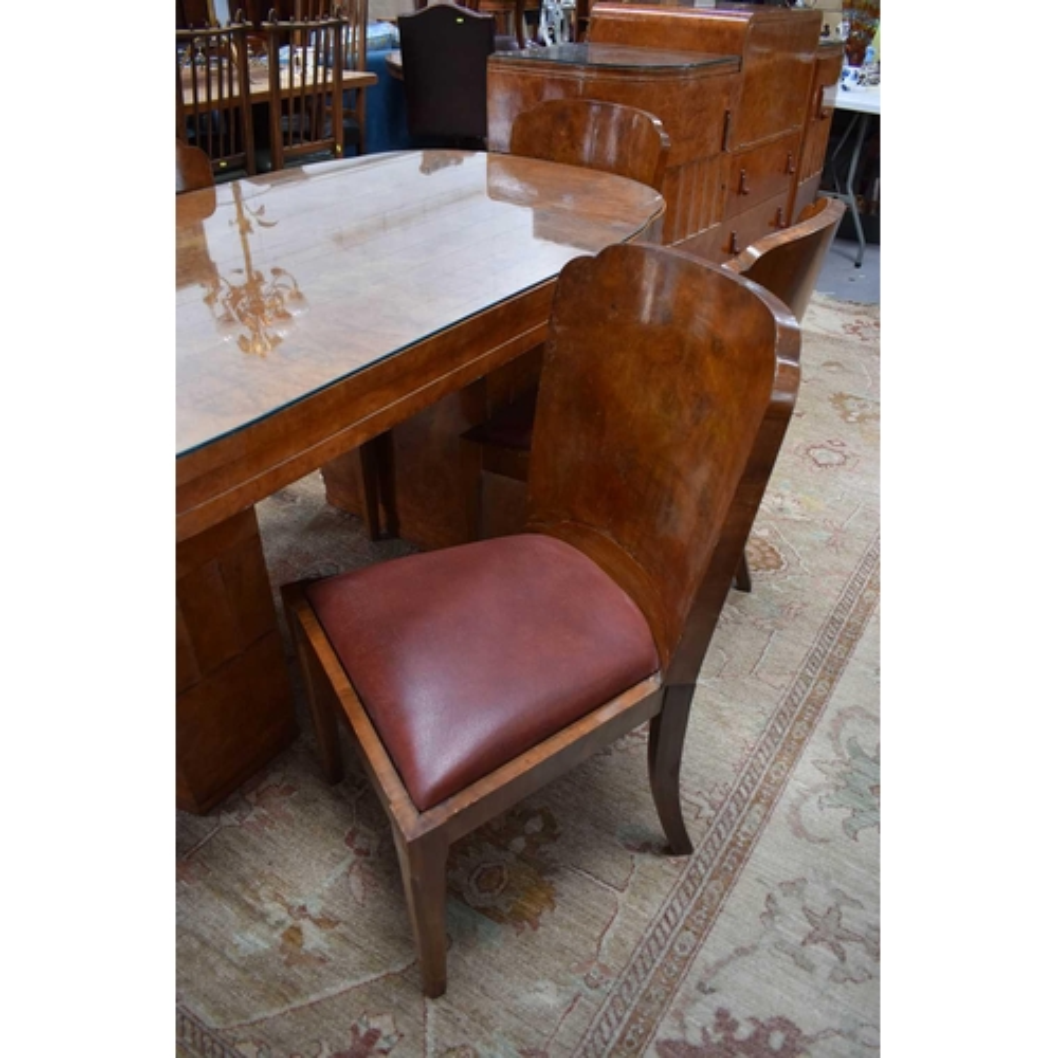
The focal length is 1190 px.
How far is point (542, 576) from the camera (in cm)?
150.7
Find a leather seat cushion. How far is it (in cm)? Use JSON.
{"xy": [481, 652], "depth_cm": 139.8}
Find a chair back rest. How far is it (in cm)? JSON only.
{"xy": [654, 415], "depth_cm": 141.9}
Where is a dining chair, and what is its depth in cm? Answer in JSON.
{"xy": [568, 580], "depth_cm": 150.6}
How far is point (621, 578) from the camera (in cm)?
151.2
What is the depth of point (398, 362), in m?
1.435
